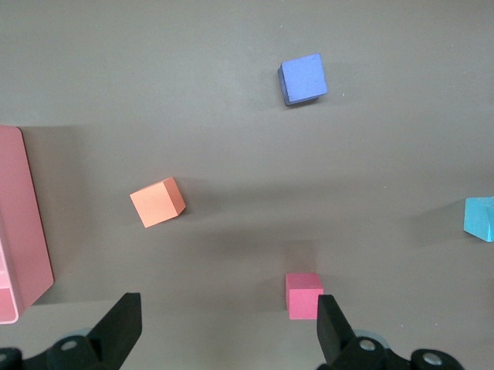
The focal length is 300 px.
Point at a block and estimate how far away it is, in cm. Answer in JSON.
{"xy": [158, 202], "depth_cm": 47.7}
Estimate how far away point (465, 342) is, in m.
0.595
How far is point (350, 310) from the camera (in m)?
0.583
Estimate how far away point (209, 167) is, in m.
0.528
